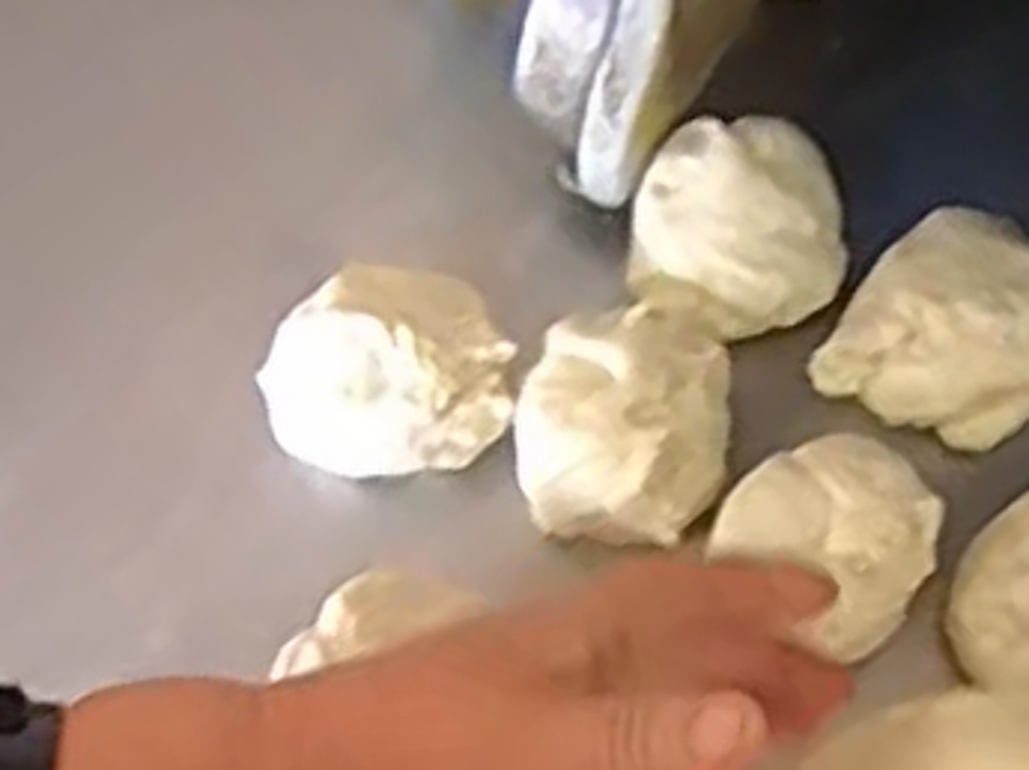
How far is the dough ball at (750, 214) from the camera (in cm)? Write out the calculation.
Endpoints: (737, 119), (737, 341)
True size ≈ 7.0 cm
Size in pixels = 341 - 119 = 222 px
Focal length ≈ 1860 px
Distance = focal length · true size / size in pixels = 1860 · 7.0 / 222 = 58.6 cm
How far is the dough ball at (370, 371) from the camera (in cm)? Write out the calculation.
Endpoints: (256, 372), (510, 371)
True size ≈ 7.8 cm
Size in pixels = √((510 - 256)² + (372 - 371)²) = 254 px
Distance = focal length · true size / size in pixels = 1860 · 7.8 / 254 = 57.1 cm
